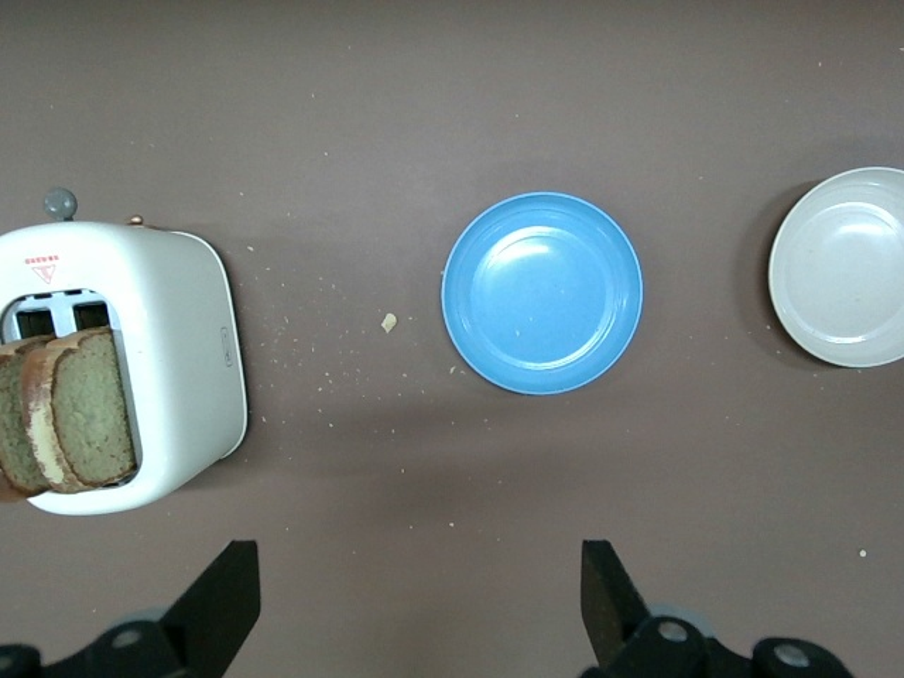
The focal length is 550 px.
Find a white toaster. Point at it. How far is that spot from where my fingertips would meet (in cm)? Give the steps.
Where the fingertips would meet: pixel (422, 552), depth ≈ 16.4 cm
White toaster: pixel (151, 283), depth ≈ 41.2 cm
Ahead = object depth − fingertip depth = 41.2 − 16.4 = 24.8 cm
Right of the fingertips ≈ -22.0 cm
Down from the fingertips ≈ -10.9 cm
Straight-line distance = √(ahead² + right² + down²) = √(24.8² + (-22.0)² + (-10.9)²) = 34.9 cm
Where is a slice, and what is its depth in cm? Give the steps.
Location: (76, 420)
Edges: (61, 339), (88, 488)
Size in pixels = √((88 − 61)² + (488 − 339)²) = 151 px
Actual size ≈ 10.4 cm
Depth = focal length × actual size / size in pixels = 550 × 10.4 / 151 = 37.9 cm
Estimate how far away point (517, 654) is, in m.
0.606
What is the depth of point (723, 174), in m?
0.553
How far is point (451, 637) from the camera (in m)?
0.603
